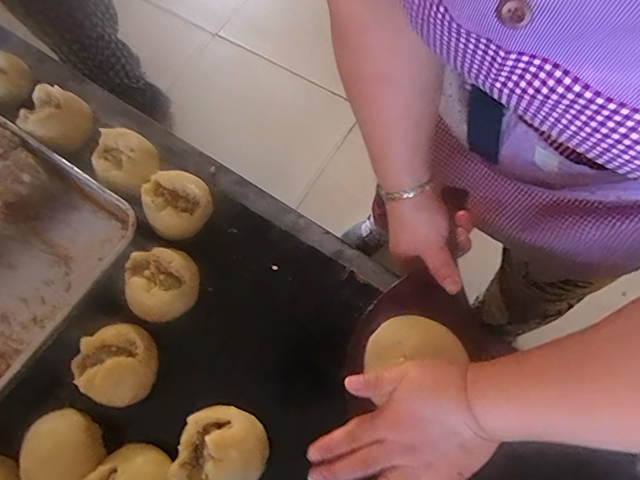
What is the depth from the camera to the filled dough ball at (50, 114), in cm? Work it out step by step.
Edge pixels: (31, 94), (91, 133)
True span parallel to the image plane: about 8.8 cm
Apparent span = sqrt((91 - 31)^2 + (133 - 94)^2) = 72 px
Focal length: about 440 px
Depth = focal length * true span / apparent span = 440 * 8.8 / 72 = 53.8 cm
